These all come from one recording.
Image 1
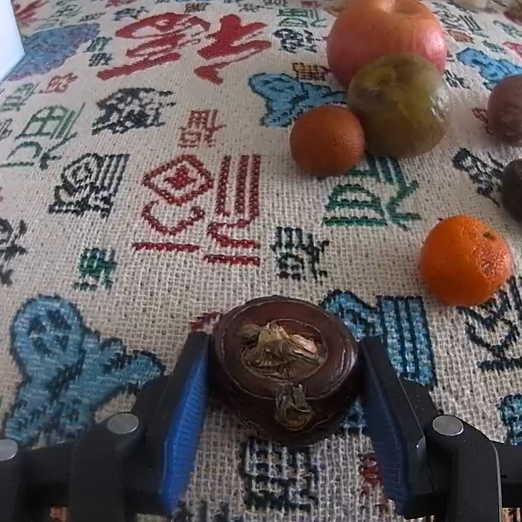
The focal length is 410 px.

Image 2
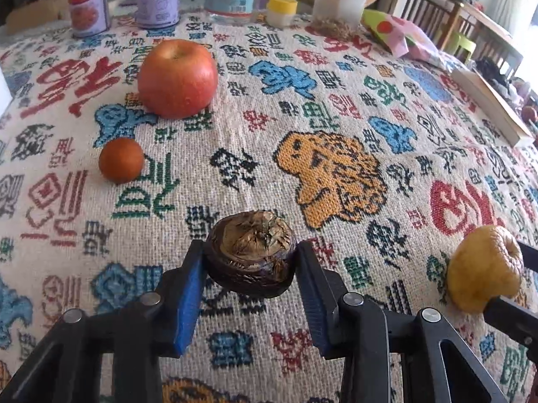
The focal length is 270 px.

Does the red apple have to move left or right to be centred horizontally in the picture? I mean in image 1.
Left
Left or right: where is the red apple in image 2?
Left
